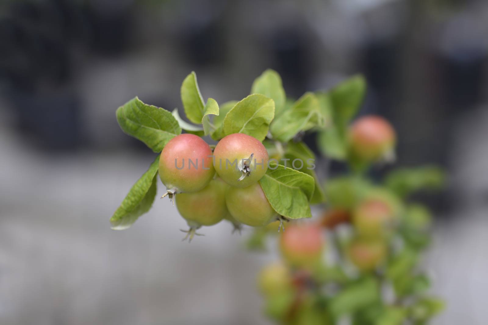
The crab apple located at column 186, row 164 measures 0.027 m across.
Looking through the camera, the crab apple located at column 186, row 164 is about 0.239 m away.
The image puts the green leaf located at column 136, row 199 at a depth of 0.255 m.
